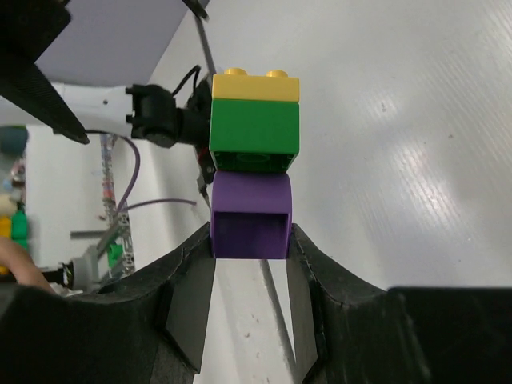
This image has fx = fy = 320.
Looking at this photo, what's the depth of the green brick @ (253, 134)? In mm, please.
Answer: 111 millimetres or so.
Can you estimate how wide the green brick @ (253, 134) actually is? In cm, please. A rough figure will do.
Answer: My estimate is 3 centimetres.
